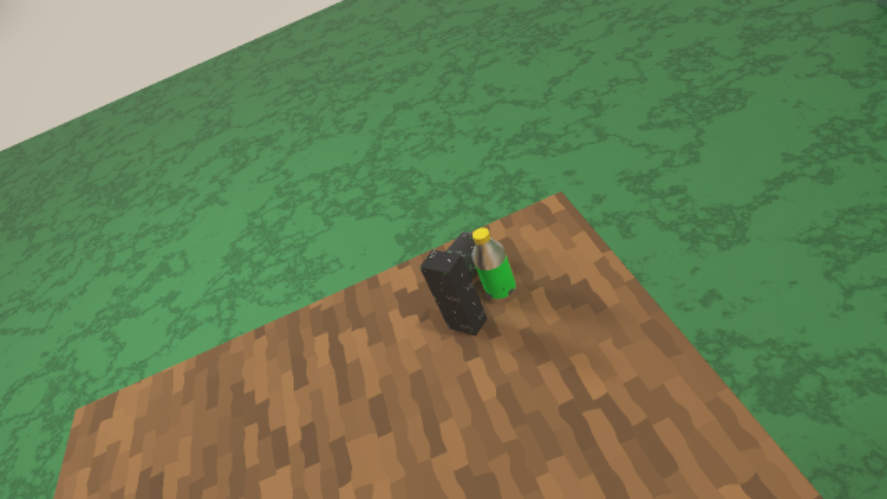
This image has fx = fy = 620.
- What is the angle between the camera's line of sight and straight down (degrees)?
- Around 51°
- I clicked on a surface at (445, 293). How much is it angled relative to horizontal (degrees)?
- Around 90°
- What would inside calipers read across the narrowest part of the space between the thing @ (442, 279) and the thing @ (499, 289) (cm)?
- Around 3.8 cm
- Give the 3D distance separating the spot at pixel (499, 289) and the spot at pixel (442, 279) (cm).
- Around 14.4 cm
